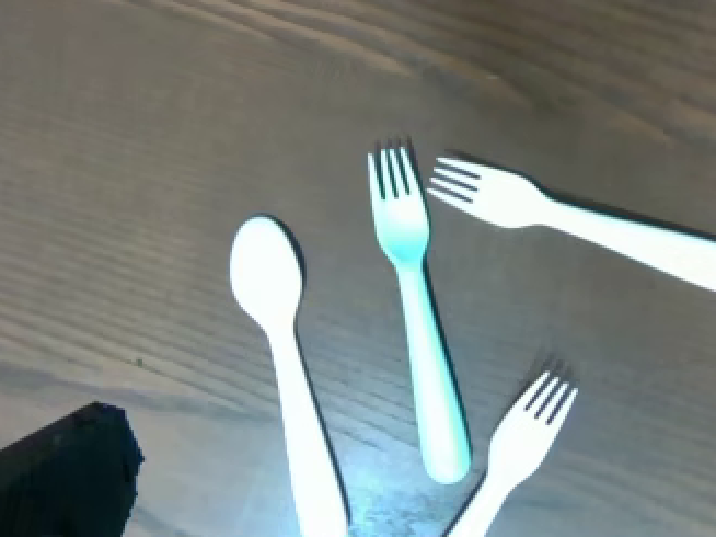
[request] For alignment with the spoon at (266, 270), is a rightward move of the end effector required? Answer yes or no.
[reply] no
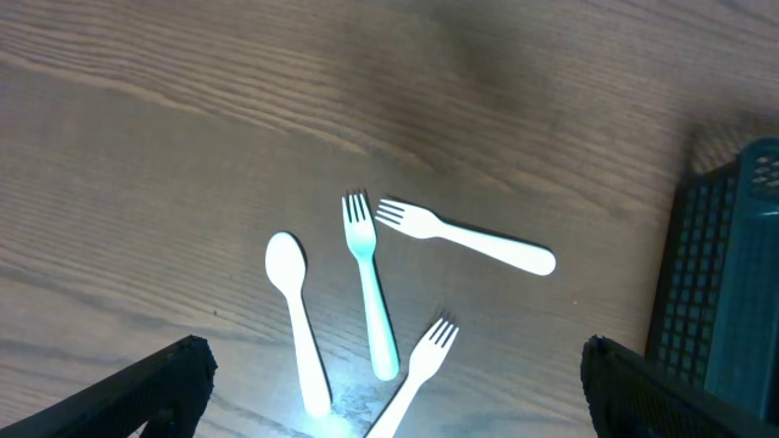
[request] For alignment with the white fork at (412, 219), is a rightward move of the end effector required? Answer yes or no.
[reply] yes
